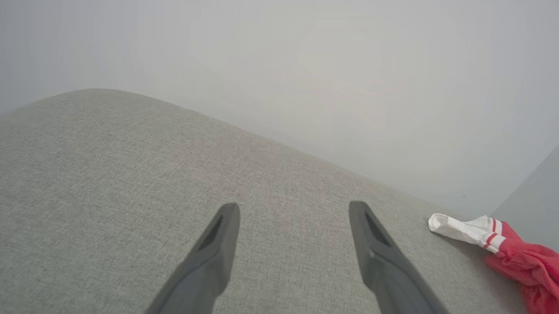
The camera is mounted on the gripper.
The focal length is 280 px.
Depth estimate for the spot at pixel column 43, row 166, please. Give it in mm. About 245mm.
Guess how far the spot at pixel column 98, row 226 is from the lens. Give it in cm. About 20.8cm.
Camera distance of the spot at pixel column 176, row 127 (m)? About 0.356m.
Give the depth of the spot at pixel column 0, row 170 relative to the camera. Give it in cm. About 23.1cm.
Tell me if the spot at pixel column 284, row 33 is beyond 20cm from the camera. Yes.
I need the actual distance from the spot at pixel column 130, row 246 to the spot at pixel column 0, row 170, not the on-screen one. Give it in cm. About 14.0cm.
